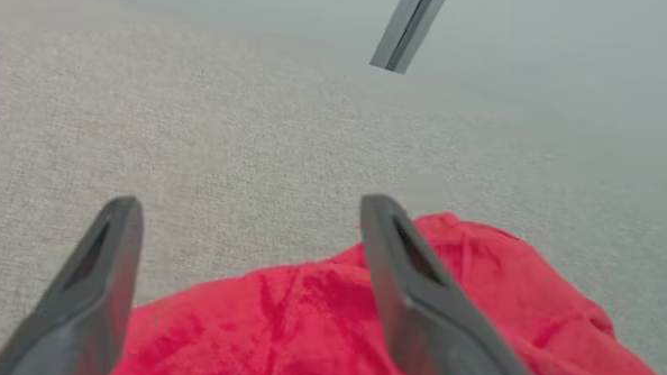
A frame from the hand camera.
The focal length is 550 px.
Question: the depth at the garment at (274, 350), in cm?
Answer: ~21.4 centimetres

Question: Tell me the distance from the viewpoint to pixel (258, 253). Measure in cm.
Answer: ~28.2 centimetres

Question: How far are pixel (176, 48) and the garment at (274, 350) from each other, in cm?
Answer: ~28.0 centimetres

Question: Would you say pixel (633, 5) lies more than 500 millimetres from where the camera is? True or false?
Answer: true

